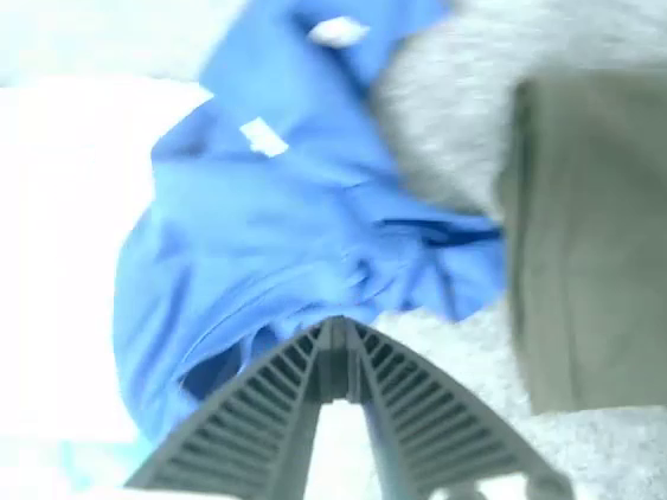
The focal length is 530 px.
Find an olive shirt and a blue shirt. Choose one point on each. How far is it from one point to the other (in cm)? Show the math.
Olive shirt: at (640, 228), depth ≈ 25.6 cm
Blue shirt: at (297, 192), depth ≈ 24.4 cm
Difference across the image ≈ 16.3 cm
Depth difference = 25.6 - 24.4 = 1.2 cm
Straight-line distance = sqrt(difference across the image^2 + depth difference^2) = sqrt(16.3^2 + 1.2^2) = 16.3 cm
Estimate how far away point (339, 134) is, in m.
0.234
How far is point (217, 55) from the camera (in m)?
0.247
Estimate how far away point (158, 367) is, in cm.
25.4
